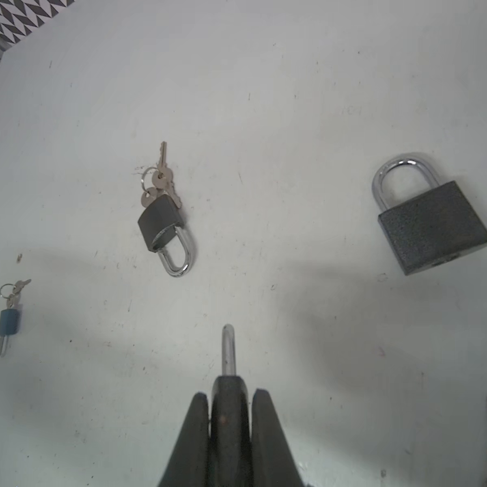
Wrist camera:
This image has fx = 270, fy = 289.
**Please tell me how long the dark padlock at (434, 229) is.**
Approx. 2.2 inches

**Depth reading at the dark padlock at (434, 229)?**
Approx. 4.5 inches

